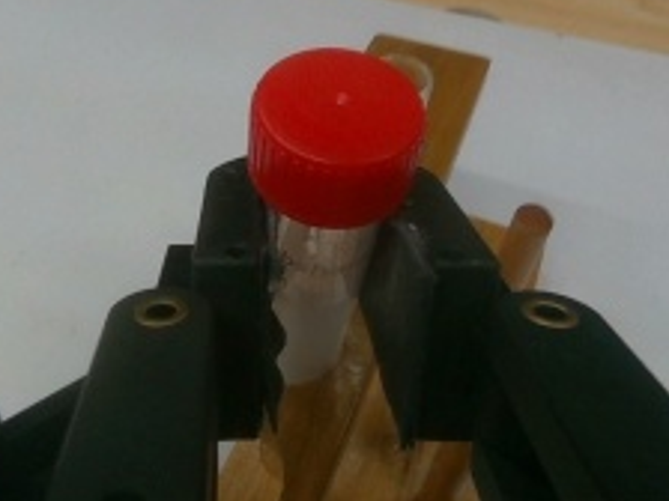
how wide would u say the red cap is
2.0 centimeters
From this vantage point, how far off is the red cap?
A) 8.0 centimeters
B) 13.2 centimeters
A)
